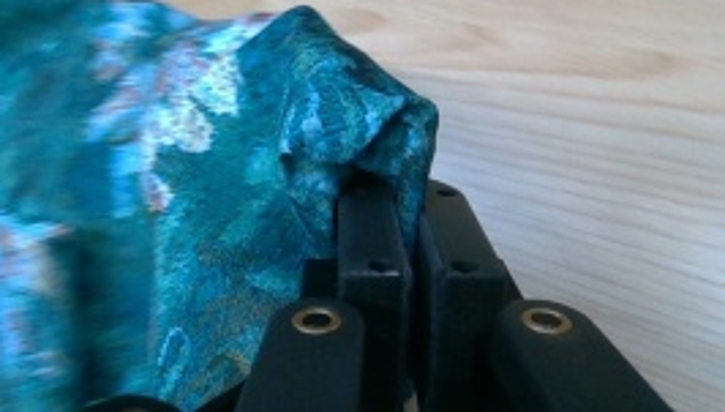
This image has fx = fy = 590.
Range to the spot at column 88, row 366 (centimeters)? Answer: approx. 16.0 centimeters
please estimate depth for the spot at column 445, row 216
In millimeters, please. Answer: approx. 94 millimeters
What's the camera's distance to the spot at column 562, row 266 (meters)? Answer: approx. 0.141 meters
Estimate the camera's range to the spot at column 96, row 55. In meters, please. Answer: approx. 0.210 meters
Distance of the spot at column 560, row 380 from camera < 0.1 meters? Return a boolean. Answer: true
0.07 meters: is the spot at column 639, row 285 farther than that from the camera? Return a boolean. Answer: true
